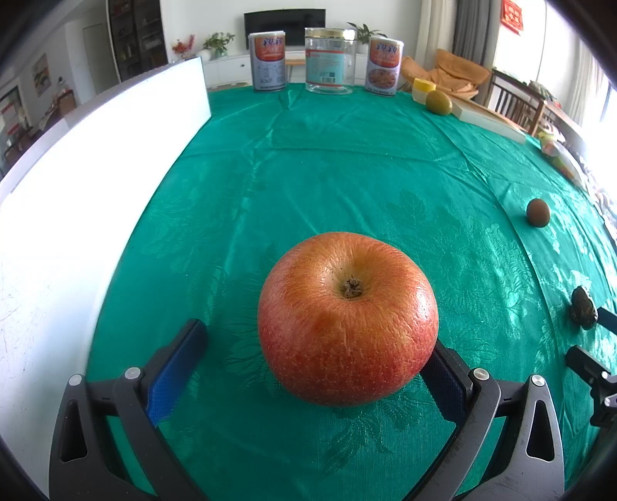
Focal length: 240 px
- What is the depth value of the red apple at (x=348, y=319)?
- I'd estimate 6.7 cm.
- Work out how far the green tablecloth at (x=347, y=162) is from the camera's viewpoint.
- It's about 20.3 cm away.
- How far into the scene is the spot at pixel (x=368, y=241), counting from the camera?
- Close to 9.0 cm.
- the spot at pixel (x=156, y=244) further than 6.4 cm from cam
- yep
